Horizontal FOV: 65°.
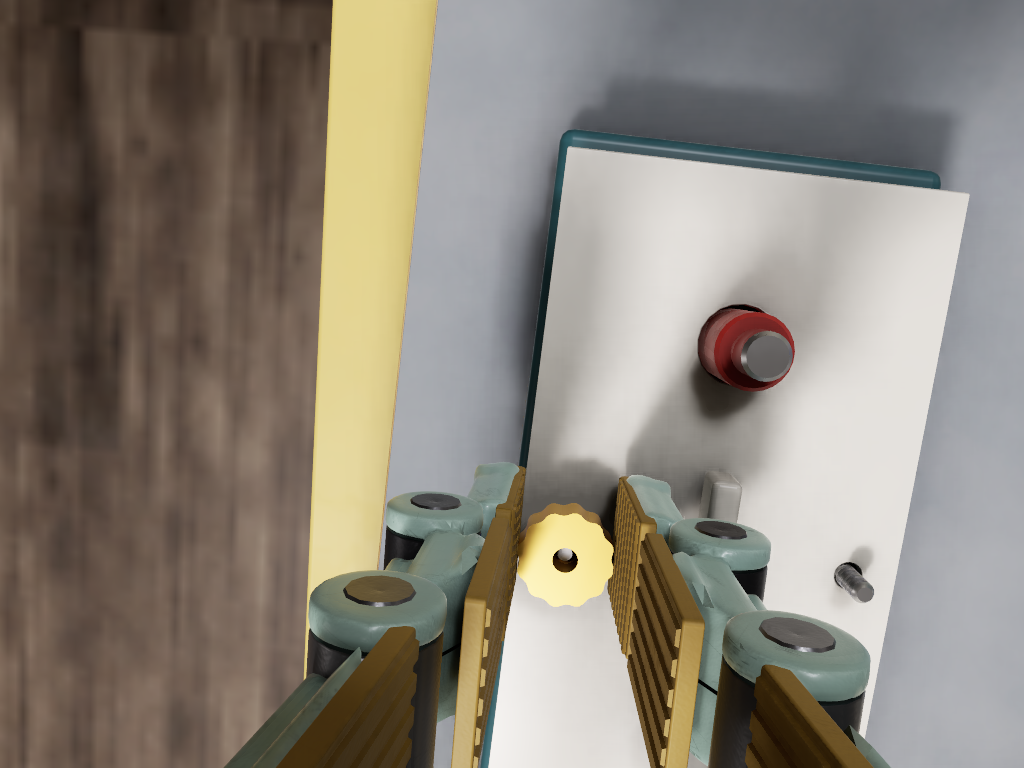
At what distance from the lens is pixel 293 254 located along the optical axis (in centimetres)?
107.4

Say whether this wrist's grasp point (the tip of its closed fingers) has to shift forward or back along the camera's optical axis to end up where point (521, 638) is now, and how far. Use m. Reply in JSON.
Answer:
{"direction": "forward", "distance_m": 0.036}

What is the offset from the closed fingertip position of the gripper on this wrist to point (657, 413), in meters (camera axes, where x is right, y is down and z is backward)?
(0.026, -0.034, -0.026)

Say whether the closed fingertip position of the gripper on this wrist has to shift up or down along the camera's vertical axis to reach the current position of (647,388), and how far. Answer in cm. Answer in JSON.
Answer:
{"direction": "up", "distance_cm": 4.1}

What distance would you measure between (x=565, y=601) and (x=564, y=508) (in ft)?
0.079

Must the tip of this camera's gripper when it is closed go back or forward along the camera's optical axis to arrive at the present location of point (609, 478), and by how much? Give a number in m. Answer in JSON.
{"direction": "forward", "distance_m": 0.029}

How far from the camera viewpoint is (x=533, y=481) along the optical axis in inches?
8.87

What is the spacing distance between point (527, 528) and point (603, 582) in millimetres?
24

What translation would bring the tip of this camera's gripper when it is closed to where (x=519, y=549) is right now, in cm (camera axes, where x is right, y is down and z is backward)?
(-1.2, 0.1, -1.5)

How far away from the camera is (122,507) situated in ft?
3.714

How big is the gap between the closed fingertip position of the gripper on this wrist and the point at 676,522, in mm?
33

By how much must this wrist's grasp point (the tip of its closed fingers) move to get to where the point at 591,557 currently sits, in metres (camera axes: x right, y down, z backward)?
(0.007, 0.003, -0.014)

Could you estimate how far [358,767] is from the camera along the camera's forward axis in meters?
0.093

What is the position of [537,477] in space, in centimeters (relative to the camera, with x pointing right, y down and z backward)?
(0.7, 2.6, -22.5)

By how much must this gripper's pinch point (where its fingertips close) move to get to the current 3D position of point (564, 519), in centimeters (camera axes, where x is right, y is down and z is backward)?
(0.0, -0.7, -1.3)

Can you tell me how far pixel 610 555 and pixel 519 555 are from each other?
0.94 inches

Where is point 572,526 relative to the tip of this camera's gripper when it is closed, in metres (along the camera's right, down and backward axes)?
(0.002, -0.005, -0.013)

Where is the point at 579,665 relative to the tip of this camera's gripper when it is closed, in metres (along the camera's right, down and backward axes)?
(0.006, 0.039, -0.036)

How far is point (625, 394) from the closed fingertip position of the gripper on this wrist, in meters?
0.050

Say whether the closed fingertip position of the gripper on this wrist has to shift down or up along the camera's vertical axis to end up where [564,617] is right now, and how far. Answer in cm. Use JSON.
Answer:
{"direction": "down", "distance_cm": 2.5}
